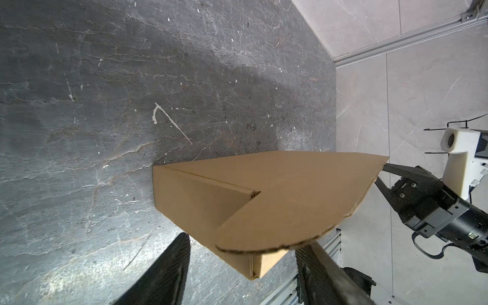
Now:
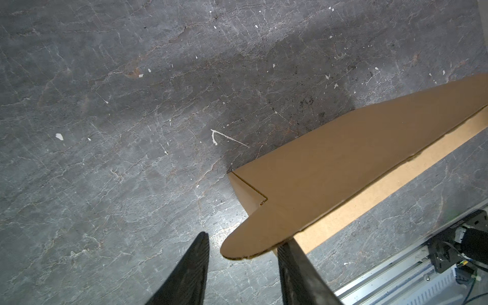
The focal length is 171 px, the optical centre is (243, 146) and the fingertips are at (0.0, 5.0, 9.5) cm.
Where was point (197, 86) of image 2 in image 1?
[157, 47]
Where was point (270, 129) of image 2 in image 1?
[217, 135]
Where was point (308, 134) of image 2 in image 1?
[250, 155]
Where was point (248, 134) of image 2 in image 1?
[196, 129]
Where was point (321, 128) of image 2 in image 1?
[258, 153]
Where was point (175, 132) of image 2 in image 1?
[102, 79]
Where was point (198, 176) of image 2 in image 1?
[112, 152]
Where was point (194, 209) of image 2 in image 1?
[83, 200]
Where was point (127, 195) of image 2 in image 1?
out of view
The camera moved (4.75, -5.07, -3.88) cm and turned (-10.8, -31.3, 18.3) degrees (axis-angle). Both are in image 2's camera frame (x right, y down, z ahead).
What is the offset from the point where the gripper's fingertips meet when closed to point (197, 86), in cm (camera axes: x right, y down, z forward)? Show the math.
Match in image 1: (157, 47)
Lens distortion: small
With the camera's turn undone = (157, 47) rotated by (10.8, 31.3, -18.3) degrees = (222, 37)
Disparity in y = 37 - 86 = -49 px
Pixels from centre = 37 - 146 = -109 px
Depth = (focal length * move down - pixels from centre * move ahead) / disparity = (171 * (-5.07) - (-109) * (-3.88)) / (-49) = (-866.97 - 422.92) / (-49) = -1289.89 / (-49) = 26.3 cm
Right of the camera: about -7.1 cm
Down from the camera: about -8.6 cm
Offset = (right, down, depth) - fingertips = (-7.1, -8.6, 26.3) - (0.0, 5.0, 9.5) = (-7.1, -13.6, 16.8) cm
Between the fingers? no
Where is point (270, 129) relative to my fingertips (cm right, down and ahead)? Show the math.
Match in image 1: (217, 135)
Lens distortion: small
With the camera's turn undone = (217, 135) rotated by (10.8, 31.3, -18.3) degrees = (305, 93)
Disparity in y = 93 - 129 = -36 px
Pixels from centre = 93 - 146 = -53 px
Depth = (focal length * move down - pixels from centre * move ahead) / disparity = (171 * (-5.07) - (-53) * (-3.88)) / (-36) = (-866.97 - 205.64) / (-36) = -1072.61 / (-36) = 29.8 cm
Right of the camera: about 4.7 cm
Down from the camera: about -2.7 cm
Offset = (right, down, depth) - fingertips = (4.7, -2.7, 29.8) - (0.0, 5.0, 9.5) = (4.7, -7.7, 20.3) cm
Between the fingers? no
